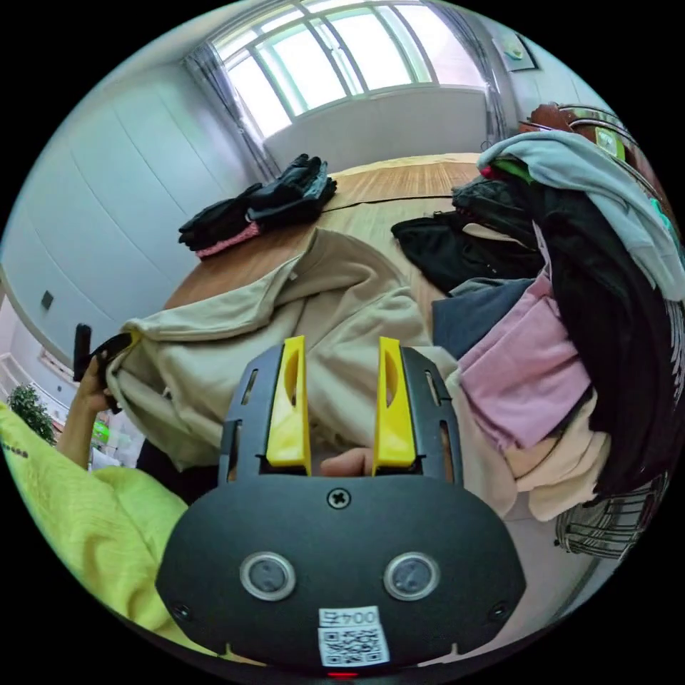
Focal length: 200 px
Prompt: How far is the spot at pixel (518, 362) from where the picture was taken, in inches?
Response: 7.1 in.

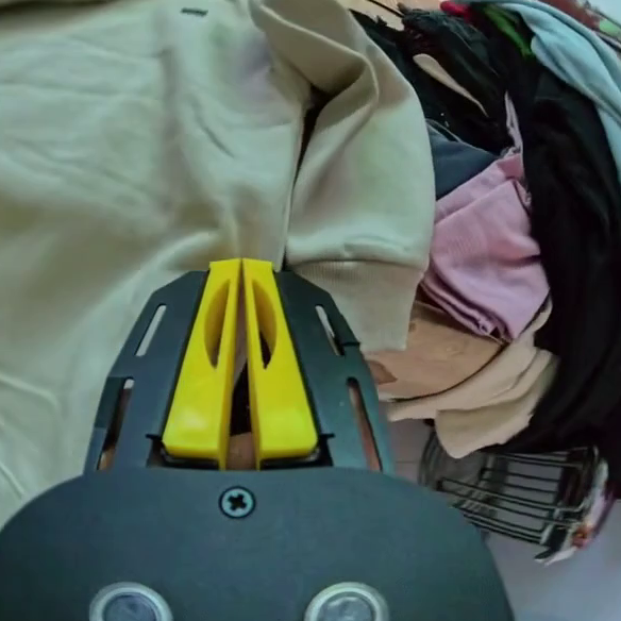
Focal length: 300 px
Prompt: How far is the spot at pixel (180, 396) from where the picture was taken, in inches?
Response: 2.6 in.

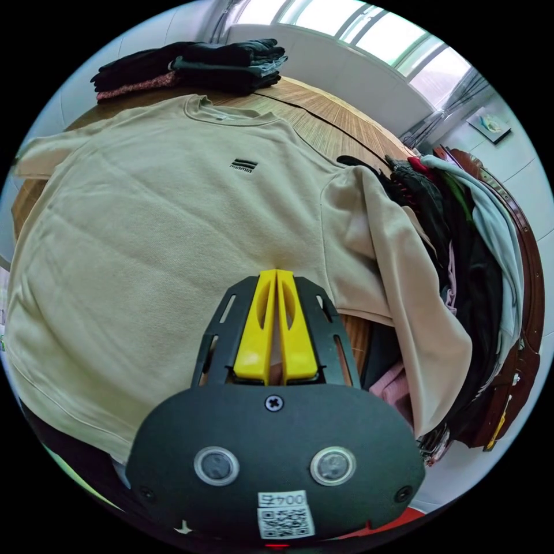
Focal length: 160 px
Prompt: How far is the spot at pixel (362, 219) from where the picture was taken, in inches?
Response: 7.6 in.

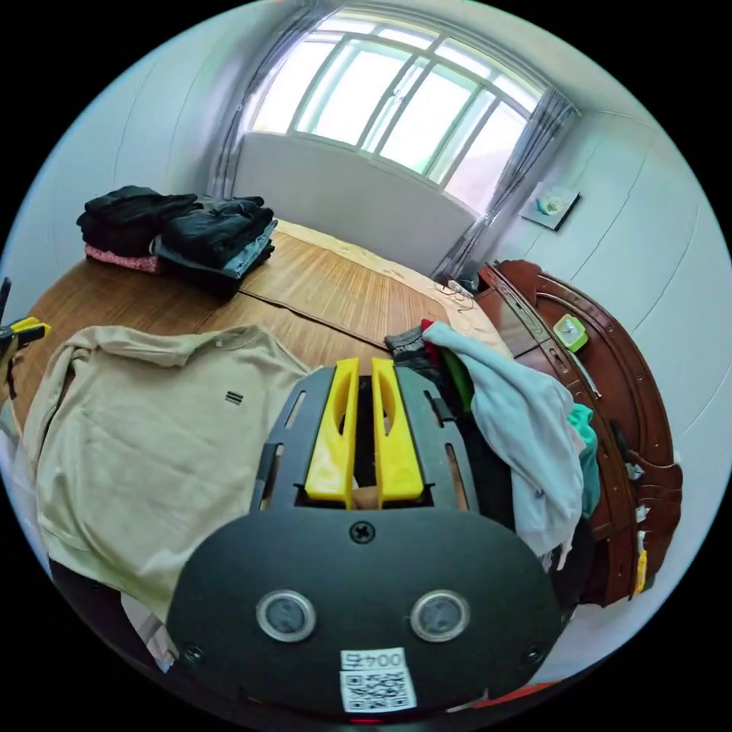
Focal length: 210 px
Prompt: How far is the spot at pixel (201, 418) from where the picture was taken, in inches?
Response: 12.3 in.

